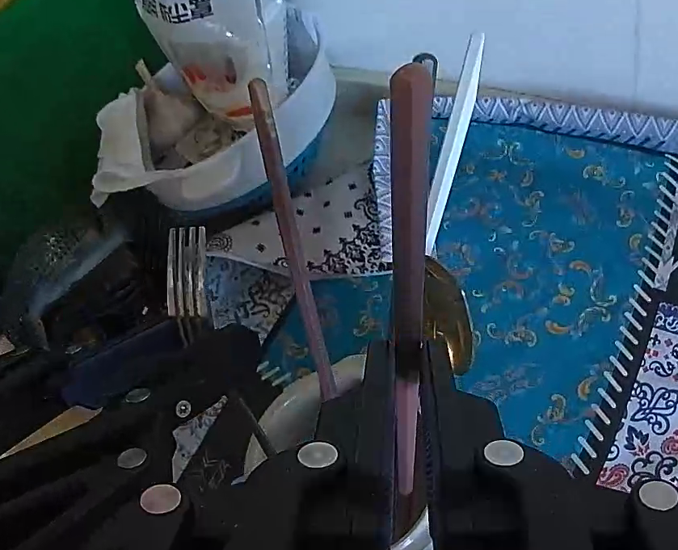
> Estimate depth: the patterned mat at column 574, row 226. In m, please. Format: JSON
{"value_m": 0.300}
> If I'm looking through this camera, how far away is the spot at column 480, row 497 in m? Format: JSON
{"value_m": 0.072}
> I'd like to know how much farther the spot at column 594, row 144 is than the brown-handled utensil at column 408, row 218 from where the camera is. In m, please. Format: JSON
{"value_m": 0.205}
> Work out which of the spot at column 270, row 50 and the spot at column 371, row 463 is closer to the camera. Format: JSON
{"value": "spot at column 371, row 463"}
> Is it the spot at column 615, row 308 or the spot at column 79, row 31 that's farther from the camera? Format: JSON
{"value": "spot at column 79, row 31"}
